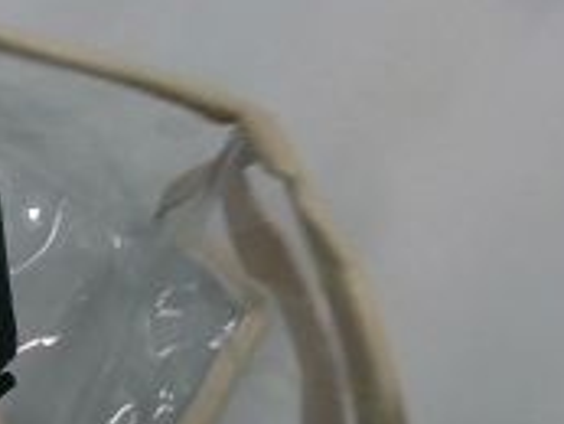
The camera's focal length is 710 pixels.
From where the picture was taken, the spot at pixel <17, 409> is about 0.297 metres away.
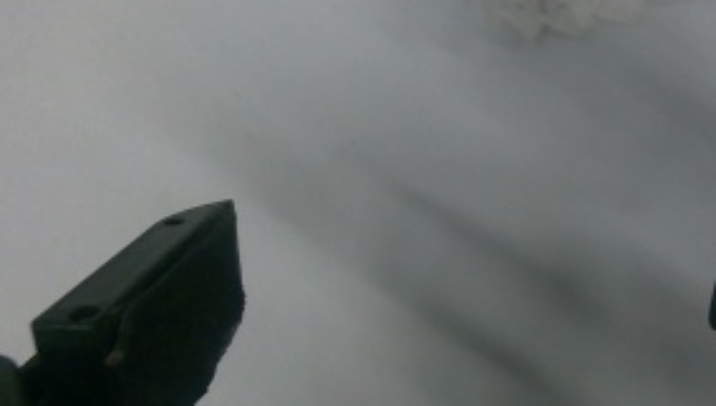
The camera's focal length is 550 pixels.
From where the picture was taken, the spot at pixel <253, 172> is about 0.139 metres away.
